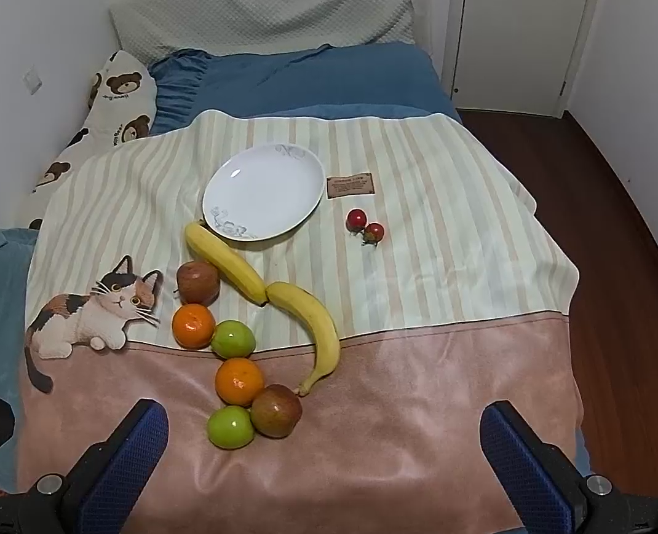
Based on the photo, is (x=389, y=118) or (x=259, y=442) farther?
(x=389, y=118)

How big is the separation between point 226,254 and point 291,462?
241mm

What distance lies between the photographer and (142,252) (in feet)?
1.47

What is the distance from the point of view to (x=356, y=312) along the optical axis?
408mm

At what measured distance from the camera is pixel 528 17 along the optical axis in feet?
4.57

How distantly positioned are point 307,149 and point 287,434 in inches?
15.64

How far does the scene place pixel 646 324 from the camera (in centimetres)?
116.3

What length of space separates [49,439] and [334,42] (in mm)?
1708

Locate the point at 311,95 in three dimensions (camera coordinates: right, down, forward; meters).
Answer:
(-0.058, -0.595, 1.222)

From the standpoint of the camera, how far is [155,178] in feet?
1.69

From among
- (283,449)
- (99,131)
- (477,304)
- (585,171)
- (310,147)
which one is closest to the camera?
(283,449)

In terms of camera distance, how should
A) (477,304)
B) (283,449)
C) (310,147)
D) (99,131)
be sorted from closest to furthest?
(283,449)
(477,304)
(310,147)
(99,131)

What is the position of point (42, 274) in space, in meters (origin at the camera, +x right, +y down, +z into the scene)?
(-0.431, 0.003, 0.455)

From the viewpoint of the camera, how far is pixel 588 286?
1.28 m

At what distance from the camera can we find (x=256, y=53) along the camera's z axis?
147.5 centimetres

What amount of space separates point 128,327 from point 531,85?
2.19m

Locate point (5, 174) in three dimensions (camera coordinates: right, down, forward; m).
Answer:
(-0.955, -0.298, 0.800)

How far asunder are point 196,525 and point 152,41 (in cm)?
188.5

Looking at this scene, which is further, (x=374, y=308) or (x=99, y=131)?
(x=99, y=131)

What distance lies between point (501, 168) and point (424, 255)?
0.20 metres

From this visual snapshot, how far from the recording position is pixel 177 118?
3.948 feet

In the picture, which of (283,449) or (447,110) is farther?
(447,110)

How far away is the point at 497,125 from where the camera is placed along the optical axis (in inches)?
72.72
